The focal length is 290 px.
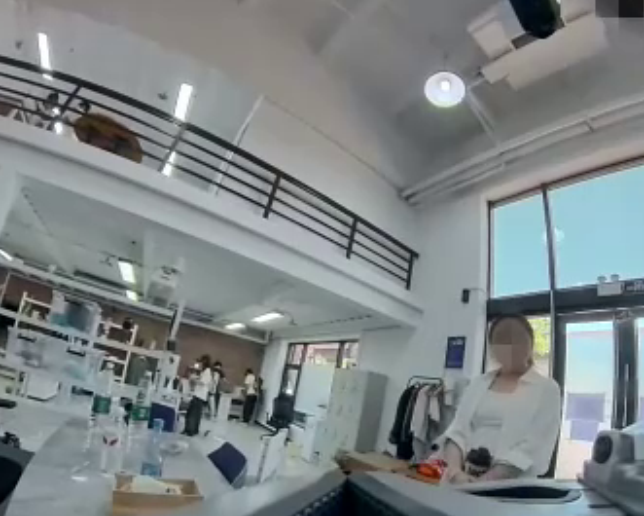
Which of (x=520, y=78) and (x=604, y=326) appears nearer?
(x=604, y=326)

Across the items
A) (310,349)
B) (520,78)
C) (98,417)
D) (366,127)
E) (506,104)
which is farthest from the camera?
(310,349)

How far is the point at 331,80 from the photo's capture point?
4530 mm

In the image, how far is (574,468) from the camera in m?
1.89

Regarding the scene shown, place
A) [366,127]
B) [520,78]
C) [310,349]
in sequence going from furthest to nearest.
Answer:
[310,349] > [366,127] > [520,78]

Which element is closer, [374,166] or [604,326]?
[604,326]

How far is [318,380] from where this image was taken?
5.95 meters

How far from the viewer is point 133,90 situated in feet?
16.53

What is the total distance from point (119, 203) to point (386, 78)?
396.8 centimetres

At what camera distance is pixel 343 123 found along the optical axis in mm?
4662

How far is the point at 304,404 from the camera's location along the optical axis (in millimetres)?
5975

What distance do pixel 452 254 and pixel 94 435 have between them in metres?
4.60

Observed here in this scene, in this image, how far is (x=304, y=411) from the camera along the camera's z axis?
5.86 m

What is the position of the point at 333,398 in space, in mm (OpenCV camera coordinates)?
(180, 2369, 4574)

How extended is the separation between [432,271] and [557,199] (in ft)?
6.99

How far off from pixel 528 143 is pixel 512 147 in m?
0.22

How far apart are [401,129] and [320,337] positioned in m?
4.43

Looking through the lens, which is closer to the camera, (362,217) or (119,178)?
(119,178)

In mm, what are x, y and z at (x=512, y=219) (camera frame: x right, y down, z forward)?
(2813, -697, 3969)

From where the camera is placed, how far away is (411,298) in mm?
4200

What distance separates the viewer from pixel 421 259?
4.79 metres

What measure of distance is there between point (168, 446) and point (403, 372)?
3729 mm

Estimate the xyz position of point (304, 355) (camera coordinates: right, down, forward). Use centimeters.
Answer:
(-44.1, 229.8, 669.4)
